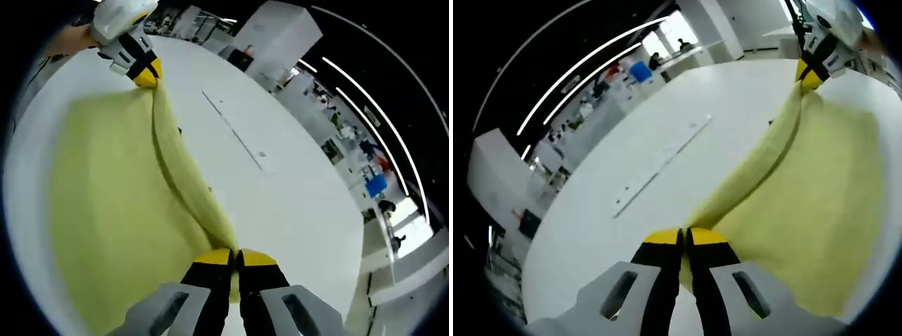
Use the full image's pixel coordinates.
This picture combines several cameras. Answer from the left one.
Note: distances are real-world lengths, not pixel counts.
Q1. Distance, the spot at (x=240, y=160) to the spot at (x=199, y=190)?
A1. 0.133 m

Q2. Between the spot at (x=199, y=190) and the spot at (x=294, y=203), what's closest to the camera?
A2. the spot at (x=199, y=190)

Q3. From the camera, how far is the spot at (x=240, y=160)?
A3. 0.264 m

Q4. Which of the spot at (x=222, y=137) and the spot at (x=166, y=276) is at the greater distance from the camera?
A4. the spot at (x=222, y=137)

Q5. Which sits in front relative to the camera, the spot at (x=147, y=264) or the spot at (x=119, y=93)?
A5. the spot at (x=147, y=264)

